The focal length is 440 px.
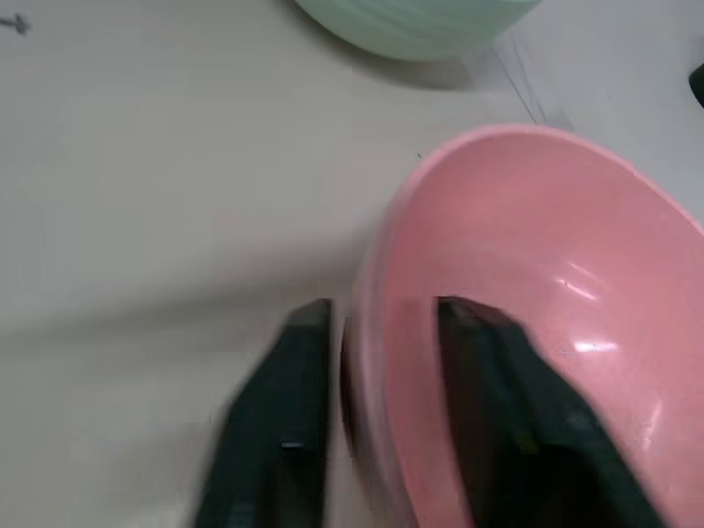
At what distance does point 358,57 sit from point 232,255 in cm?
10.4

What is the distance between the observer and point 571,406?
0.063m

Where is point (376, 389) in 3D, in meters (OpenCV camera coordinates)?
(0.005, 0.022, 0.076)

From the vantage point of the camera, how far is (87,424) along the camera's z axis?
99 mm

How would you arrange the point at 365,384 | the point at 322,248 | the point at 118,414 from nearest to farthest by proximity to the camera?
the point at 365,384
the point at 118,414
the point at 322,248

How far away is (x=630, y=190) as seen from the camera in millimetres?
138

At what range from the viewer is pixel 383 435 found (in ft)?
0.239

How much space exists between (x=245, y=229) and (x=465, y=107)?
125mm

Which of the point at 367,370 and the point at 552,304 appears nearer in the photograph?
the point at 367,370

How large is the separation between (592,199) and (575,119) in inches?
4.66

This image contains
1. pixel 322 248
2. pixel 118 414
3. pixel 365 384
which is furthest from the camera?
pixel 322 248

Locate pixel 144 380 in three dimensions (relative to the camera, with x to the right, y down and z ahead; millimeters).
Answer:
(-50, 29, 106)

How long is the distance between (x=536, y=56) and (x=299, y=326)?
0.780 ft

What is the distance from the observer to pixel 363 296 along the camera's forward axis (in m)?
0.083

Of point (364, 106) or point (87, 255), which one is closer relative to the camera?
point (87, 255)

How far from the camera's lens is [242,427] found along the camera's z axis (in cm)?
6.2

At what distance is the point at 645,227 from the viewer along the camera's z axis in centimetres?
14.4

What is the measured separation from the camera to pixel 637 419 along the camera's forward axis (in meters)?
0.152

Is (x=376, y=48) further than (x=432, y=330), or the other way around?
(x=376, y=48)

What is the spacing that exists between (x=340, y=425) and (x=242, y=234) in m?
0.066

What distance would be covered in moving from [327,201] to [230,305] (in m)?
0.049

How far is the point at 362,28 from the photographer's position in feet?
0.523

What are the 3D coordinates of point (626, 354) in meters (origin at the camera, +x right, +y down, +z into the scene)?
(0.101, 0.033, 0.155)
